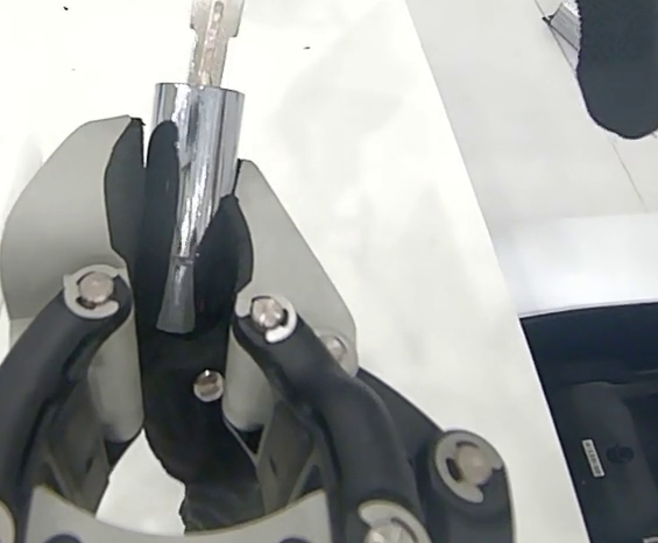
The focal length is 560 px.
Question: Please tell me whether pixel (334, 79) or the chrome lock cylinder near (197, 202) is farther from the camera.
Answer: pixel (334, 79)

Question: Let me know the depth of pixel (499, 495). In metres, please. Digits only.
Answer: 0.080

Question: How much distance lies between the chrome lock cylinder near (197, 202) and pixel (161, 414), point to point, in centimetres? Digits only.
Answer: 4.3

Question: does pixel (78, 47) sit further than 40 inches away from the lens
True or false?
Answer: false

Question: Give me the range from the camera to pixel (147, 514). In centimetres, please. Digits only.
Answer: 33.6

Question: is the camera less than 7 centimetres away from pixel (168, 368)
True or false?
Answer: false

